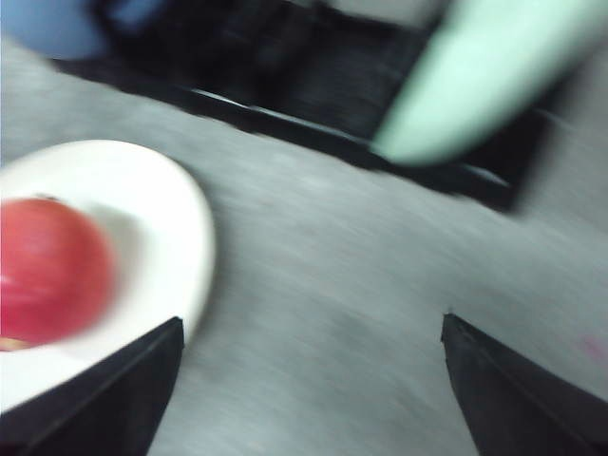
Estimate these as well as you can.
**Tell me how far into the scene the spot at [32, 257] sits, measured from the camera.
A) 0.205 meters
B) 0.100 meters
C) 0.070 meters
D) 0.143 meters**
A) 0.205 meters

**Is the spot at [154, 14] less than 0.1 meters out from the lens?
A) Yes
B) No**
B) No

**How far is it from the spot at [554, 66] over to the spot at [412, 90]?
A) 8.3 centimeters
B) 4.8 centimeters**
B) 4.8 centimeters

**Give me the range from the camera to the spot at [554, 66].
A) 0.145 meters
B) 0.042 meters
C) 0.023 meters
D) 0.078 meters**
A) 0.145 meters

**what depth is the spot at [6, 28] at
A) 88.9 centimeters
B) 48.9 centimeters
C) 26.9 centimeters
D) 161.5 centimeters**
C) 26.9 centimeters

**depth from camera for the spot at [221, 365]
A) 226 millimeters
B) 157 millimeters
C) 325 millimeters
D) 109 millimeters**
A) 226 millimeters

